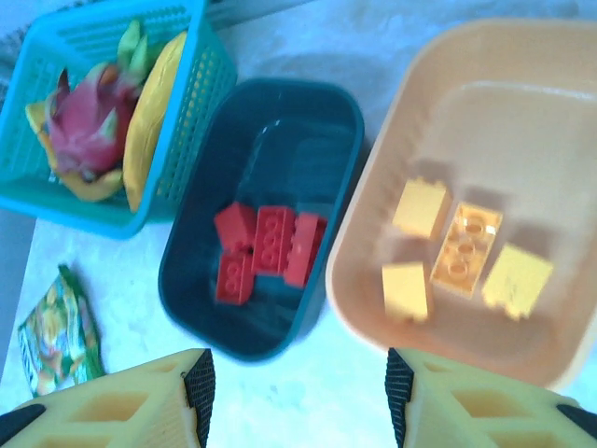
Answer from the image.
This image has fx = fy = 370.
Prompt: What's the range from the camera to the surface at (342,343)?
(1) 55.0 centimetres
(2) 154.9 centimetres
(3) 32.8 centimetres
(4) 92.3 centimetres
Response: 3

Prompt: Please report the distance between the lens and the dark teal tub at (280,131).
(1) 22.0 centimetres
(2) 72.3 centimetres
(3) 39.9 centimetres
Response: 3

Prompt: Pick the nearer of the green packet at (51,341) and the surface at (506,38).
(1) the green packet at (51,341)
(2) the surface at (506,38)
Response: 2

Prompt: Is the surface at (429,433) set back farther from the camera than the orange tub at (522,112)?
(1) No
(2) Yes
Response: 1

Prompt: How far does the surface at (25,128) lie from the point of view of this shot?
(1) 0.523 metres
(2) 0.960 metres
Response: 1

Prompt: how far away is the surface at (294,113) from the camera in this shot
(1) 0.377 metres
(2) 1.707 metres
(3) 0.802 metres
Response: 1

